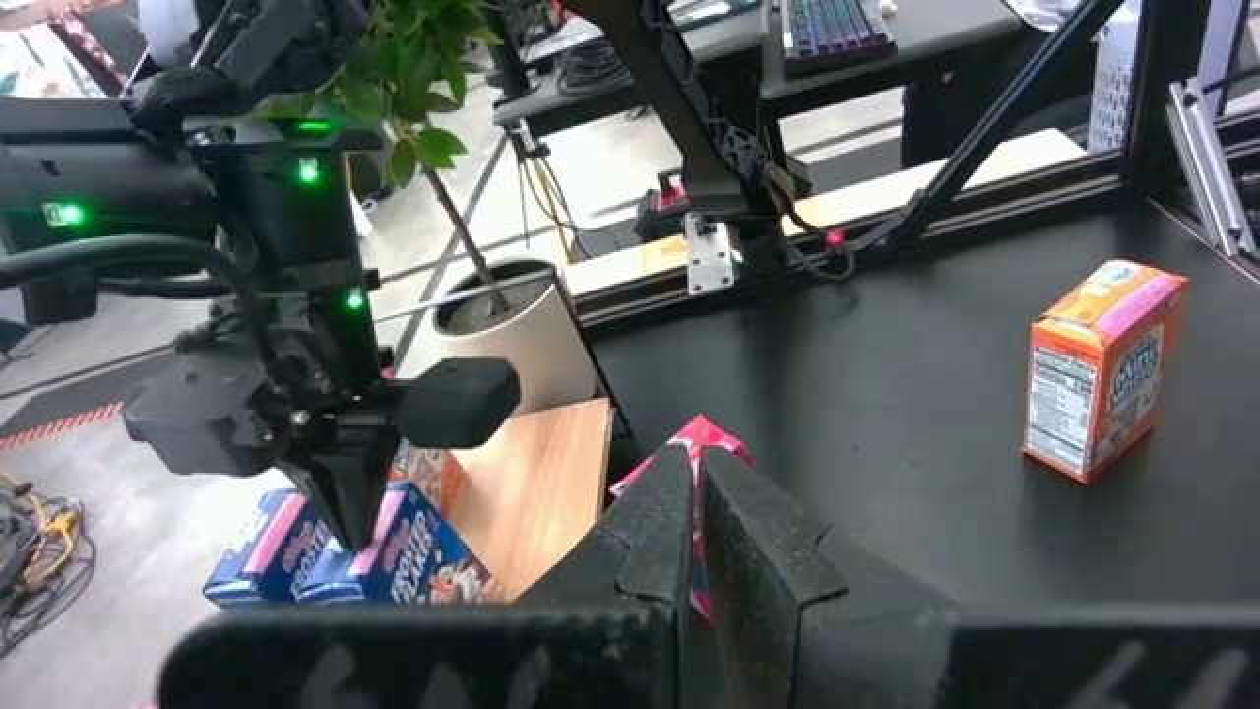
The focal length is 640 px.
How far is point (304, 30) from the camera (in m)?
0.250
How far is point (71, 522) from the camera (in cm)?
244.7
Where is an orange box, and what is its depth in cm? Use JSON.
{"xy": [1103, 371], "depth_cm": 34.5}
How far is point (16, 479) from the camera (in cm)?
292.3
